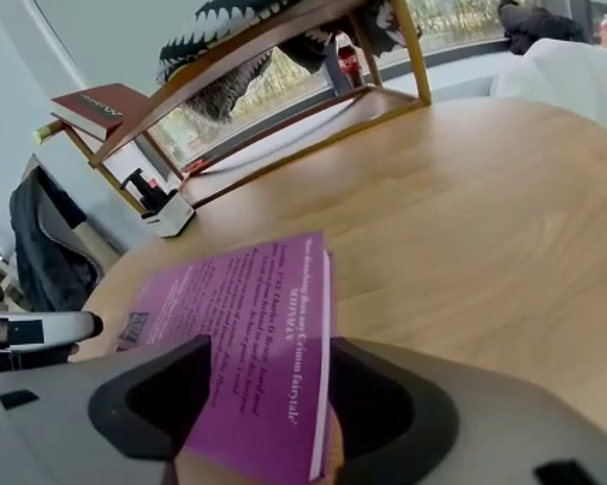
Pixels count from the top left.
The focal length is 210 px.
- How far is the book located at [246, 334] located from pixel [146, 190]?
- Approximately 33.2 centimetres
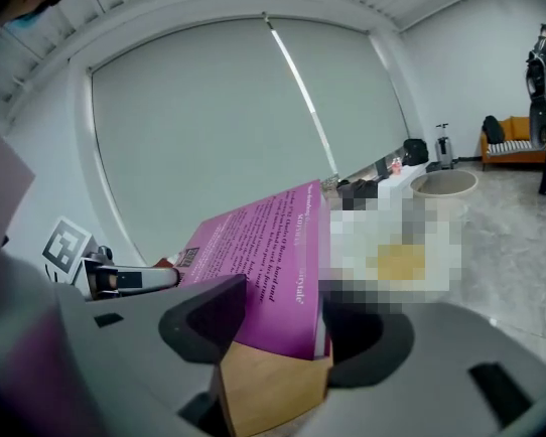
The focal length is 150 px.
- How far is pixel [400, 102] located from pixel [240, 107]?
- Approximately 237.2 centimetres
